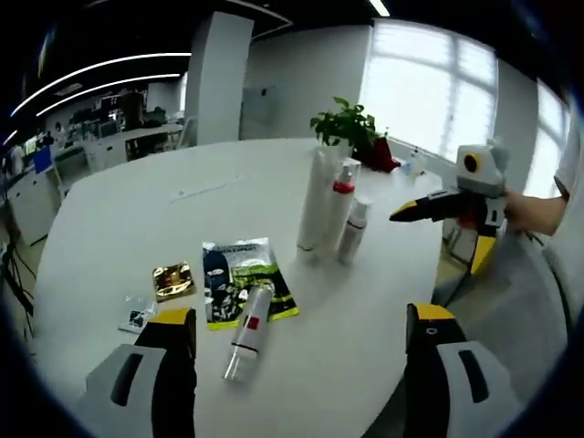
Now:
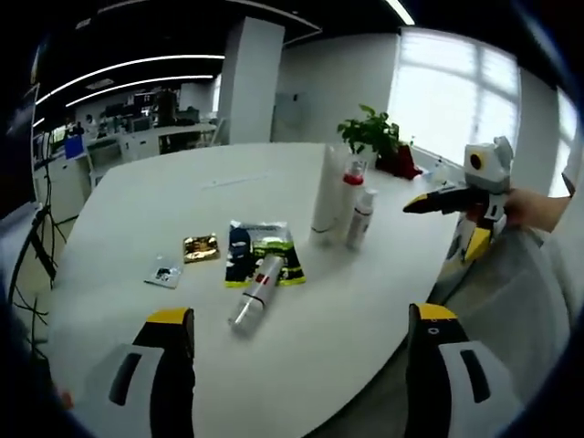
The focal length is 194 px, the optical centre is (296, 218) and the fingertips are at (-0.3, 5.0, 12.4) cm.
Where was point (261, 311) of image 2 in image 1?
[255, 358]
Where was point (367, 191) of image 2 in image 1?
[359, 200]
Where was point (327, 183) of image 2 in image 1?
[315, 194]
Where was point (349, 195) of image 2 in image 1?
[339, 206]
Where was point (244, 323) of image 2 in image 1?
[237, 376]
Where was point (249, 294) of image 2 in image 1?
[238, 344]
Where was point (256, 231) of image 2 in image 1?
[234, 253]
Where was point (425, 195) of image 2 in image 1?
[414, 202]
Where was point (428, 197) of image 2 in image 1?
[417, 204]
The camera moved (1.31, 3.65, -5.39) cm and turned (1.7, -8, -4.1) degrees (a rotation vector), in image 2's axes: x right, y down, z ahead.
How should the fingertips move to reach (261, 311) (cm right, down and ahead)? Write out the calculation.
Same point in image 1: (255, 358)
Lens distortion: too large to triangulate
Depth ≈ 22.0 cm
Right of the camera ≈ -4.4 cm
Down from the camera ≈ 11.6 cm
From the fingertips = (right, down, depth) − fingertips = (-4.4, 11.6, 22.0) − (-0.3, 5.0, 12.4) = (-4.1, 6.6, 9.6) cm
Between the fingers? no
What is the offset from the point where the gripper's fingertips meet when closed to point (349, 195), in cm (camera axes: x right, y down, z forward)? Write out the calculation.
Same point in image 1: (339, 206)
Lens distortion: small
With the camera's turn undone = (339, 206) rotated by (-1.7, 8, 4.1) degrees = (369, 216)
Disparity in y = 216 − 195 = 21 px
Pixels from centre = 216 − 218 = -2 px
Depth = (focal length × move down − pixels from centre × move ahead) ÷ disparity = (194 × 3.65 − (-2) × (-5.39)) ÷ 21 = (708.1 − 10.78) ÷ 21 = 697.32 ÷ 21 = 33.2 cm
Right of the camera ≈ 9.3 cm
Down from the camera ≈ -4.1 cm
From the fingertips = (right, down, depth) − fingertips = (9.3, -4.1, 33.2) − (-0.3, 5.0, 12.4) = (9.6, -9.1, 20.8) cm
Between the fingers? no
